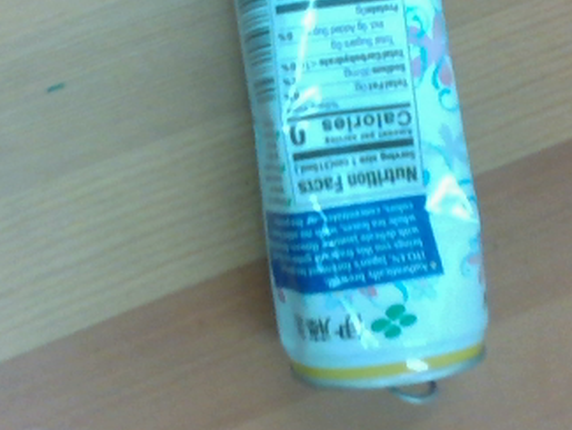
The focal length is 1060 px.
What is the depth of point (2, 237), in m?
0.302
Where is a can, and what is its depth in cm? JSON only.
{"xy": [372, 207], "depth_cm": 26.3}
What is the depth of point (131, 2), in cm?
31.0
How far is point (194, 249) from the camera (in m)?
0.306
